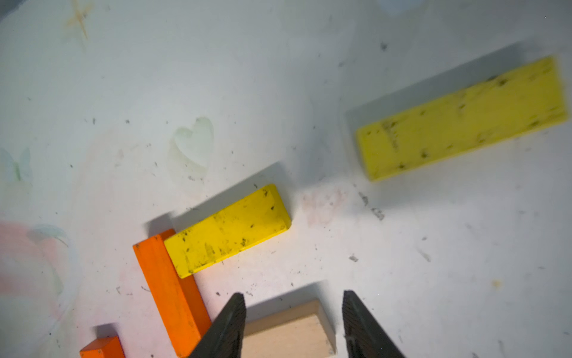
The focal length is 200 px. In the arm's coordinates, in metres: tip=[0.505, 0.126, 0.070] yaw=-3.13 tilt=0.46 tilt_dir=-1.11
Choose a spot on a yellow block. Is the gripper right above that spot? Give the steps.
Yellow block: at (515, 103)
Where the gripper would land: (303, 259)
Error right in the image ≈ 0.104 m
Error up in the image ≈ 0.087 m
Image right, in the arm's axes = (cos(yaw), sin(yaw)) = (cos(-3.13), sin(-3.13)) = (-1.000, -0.012)
Image up, in the arm's axes = (-sin(yaw), cos(yaw)) = (0.012, -1.000)
Move = error right × image right + error up × image up = 0.104 × (-1.000, -0.012) + 0.087 × (0.012, -1.000) = (-0.103, -0.088) m
Goal = tip + move = (0.505, 0.126) + (-0.103, -0.088) = (0.402, 0.038) m
Length of the move = √((-0.103)² + (-0.088)²) = 0.135 m
Lined up (within 0.02 m)? 0.135 ≥ 0.02, so no
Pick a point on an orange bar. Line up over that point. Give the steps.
Orange bar: at (175, 292)
Where the gripper would land: (303, 259)
Error right in the image ≈ -0.093 m
Error up in the image ≈ -0.027 m
Image right, in the arm's axes = (cos(yaw), sin(yaw)) = (cos(-3.13), sin(-3.13)) = (-1.000, -0.012)
Image up, in the arm's axes = (-sin(yaw), cos(yaw)) = (0.012, -1.000)
Move = error right × image right + error up × image up = -0.093 × (-1.000, -0.012) + (-0.027) × (0.012, -1.000) = (0.093, 0.028) m
Goal = tip + move = (0.505, 0.126) + (0.093, 0.028) = (0.598, 0.154) m
Length of the move = √(0.093² + 0.028²) = 0.097 m
Lined up before the move (within 0.02 m)? 0.097 ≥ 0.02, so no
